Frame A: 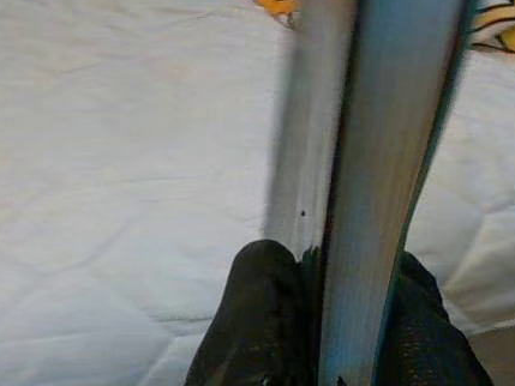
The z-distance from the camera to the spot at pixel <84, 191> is 0.469 metres.
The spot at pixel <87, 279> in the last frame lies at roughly 0.384 metres from the camera.
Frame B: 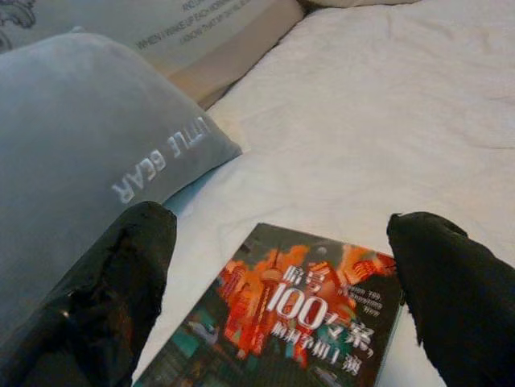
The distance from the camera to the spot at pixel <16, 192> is 0.242 metres.
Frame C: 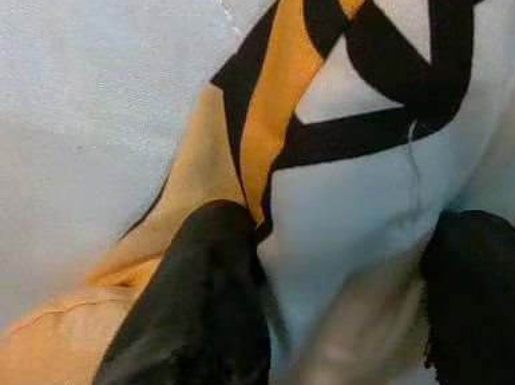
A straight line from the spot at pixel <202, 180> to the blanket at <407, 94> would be 0.042 metres long.
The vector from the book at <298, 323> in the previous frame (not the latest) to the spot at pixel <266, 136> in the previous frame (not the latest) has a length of 0.294 metres.
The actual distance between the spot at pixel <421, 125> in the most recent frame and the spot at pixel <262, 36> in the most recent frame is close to 0.032 metres.
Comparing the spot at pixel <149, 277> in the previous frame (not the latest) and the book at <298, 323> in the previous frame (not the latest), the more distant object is the book at <298, 323> in the previous frame (not the latest).
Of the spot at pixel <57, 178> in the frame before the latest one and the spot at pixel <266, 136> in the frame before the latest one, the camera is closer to the spot at pixel <57, 178> in the frame before the latest one.
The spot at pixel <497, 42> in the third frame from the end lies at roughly 0.599 metres from the camera.
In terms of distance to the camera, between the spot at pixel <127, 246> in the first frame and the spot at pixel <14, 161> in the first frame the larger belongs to the spot at pixel <14, 161> in the first frame.
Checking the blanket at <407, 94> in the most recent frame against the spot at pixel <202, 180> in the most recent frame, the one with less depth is the blanket at <407, 94> in the most recent frame.
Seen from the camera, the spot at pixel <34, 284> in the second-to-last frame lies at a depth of 0.243 metres.
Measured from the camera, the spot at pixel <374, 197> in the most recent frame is 0.074 metres away.
